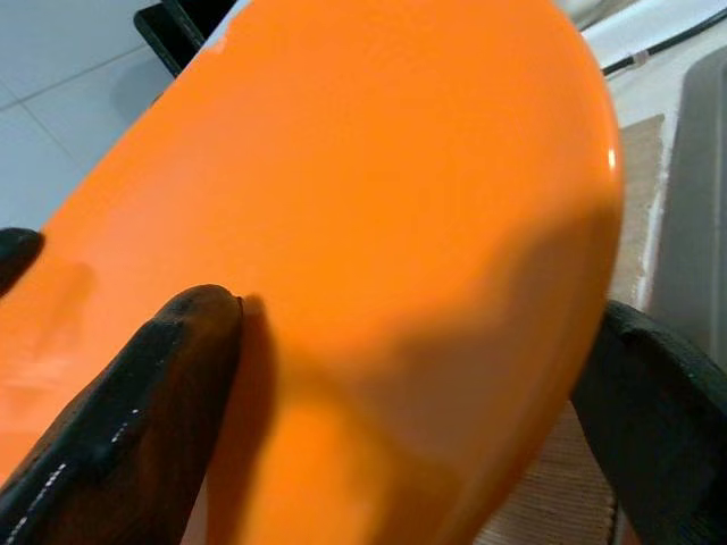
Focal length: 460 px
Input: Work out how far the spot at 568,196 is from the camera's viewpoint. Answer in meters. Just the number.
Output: 0.066
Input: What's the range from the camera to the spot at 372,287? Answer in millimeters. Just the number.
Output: 92
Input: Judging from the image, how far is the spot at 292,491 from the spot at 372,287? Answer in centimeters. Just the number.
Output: 4.0
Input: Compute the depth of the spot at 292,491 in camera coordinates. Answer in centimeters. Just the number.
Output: 7.7
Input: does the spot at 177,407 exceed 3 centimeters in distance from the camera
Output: yep
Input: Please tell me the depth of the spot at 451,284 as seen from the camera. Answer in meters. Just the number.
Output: 0.079
